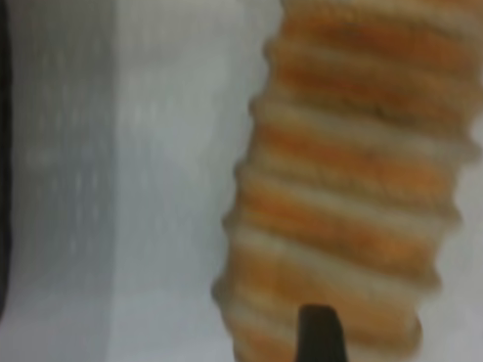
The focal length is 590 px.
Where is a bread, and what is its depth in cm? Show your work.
Location: (343, 214)
Edge pixels: (251, 137), (454, 187)
Size in pixels = sqrt((454 - 251)^2 + (187 - 137)^2) = 209 px
Physical size ≈ 5.6 cm
Depth = focal length * physical size / size in pixels = 590 * 5.6 / 209 = 15.8 cm
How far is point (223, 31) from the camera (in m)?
0.192
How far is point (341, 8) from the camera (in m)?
0.150
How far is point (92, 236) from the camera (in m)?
0.204
